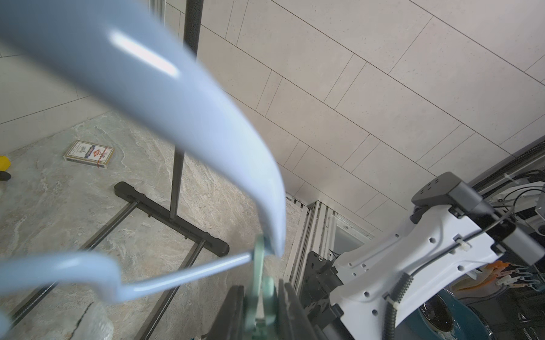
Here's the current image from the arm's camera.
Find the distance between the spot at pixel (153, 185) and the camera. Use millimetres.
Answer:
544 millimetres
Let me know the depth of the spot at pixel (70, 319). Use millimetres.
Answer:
320 millimetres
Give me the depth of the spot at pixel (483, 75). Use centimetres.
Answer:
48.0 centimetres
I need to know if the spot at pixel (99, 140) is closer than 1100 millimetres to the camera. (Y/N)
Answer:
Y
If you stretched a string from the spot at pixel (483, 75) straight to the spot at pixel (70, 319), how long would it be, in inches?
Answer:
36.7 inches
